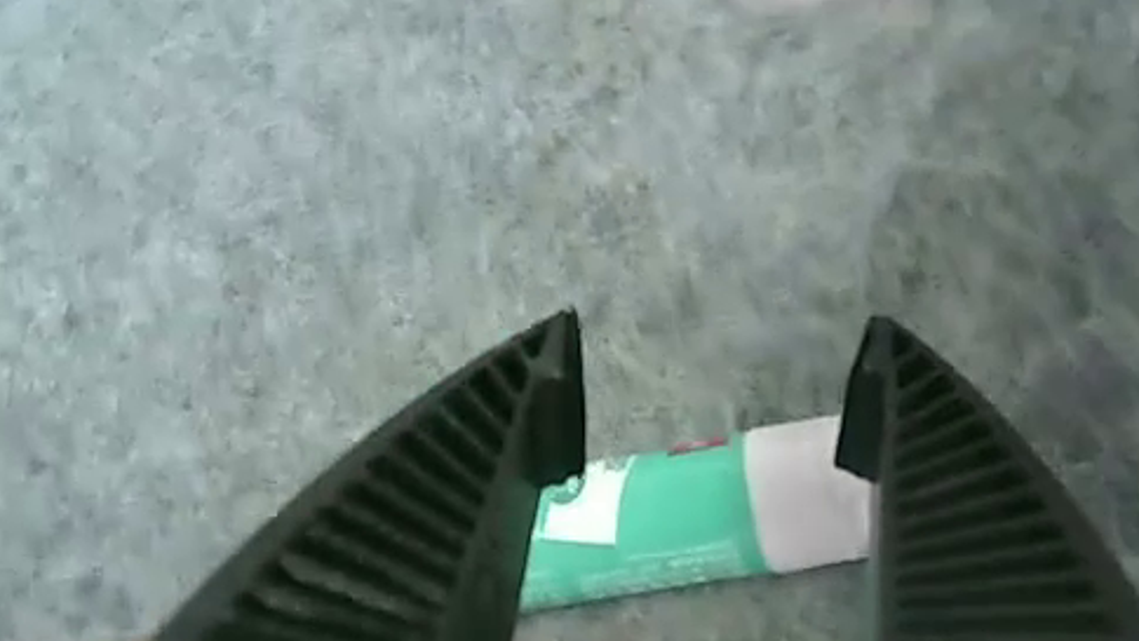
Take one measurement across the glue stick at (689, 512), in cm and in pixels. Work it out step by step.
Physical span ≈ 1.9 cm
Edges: (678, 446), (701, 583)
Span in the image = sqrt((701 - 678)^2 + (583 - 446)^2) = 139 px
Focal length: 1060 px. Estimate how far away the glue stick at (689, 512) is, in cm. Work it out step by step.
Distance from the camera = focal length * physical span / span in the image = 1060 * 1.9 / 139 = 14.5 cm
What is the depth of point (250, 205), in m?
0.204
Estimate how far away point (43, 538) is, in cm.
19.0
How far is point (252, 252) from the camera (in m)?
0.200
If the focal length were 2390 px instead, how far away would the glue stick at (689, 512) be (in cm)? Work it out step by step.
Distance from the camera = focal length * physical span / span in the image = 2390 * 1.9 / 139 = 32.7 cm
